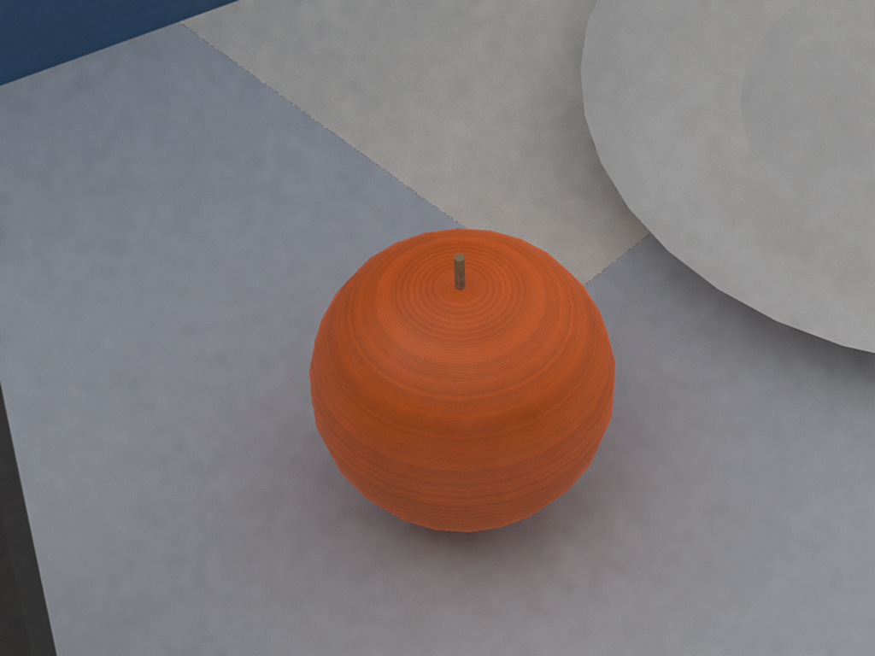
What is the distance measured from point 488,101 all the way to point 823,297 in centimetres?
12.2

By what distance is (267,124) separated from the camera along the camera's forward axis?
84.2 centimetres

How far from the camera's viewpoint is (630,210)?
817mm

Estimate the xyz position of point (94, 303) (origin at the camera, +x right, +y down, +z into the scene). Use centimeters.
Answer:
(-9.1, -0.6, 80.0)

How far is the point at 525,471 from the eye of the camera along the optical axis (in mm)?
709

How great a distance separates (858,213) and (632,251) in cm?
6.1

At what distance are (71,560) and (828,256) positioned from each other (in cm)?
21.3

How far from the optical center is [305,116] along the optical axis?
2.766 ft

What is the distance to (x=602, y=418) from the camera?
0.72 meters

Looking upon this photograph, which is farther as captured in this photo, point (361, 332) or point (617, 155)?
point (617, 155)

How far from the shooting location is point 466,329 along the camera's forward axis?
2.305ft

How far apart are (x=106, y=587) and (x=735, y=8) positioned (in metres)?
0.25

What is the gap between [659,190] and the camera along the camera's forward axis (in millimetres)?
801

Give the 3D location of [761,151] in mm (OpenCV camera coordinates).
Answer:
(88, -48, 825)

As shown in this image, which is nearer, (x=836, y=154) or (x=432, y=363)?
(x=432, y=363)

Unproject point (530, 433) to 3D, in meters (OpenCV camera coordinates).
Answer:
(0.022, 0.025, 0.704)

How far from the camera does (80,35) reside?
85.5 cm

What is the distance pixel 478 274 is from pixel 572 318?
25mm

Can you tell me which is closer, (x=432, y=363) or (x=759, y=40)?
(x=432, y=363)

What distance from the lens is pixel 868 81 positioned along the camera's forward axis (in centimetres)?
84.1

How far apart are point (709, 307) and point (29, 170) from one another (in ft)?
0.63
